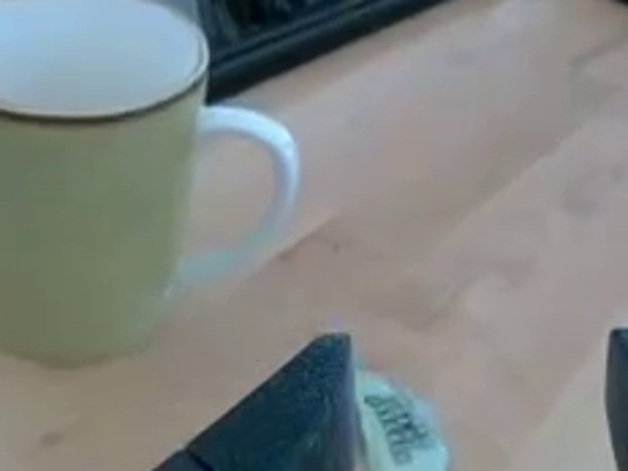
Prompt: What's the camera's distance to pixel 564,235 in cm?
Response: 45.3 cm.

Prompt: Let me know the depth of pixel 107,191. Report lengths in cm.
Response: 29.6 cm.

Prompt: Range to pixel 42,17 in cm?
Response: 32.0 cm.

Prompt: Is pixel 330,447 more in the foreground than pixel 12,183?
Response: Yep.

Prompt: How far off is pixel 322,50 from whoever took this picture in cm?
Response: 57.5 cm.

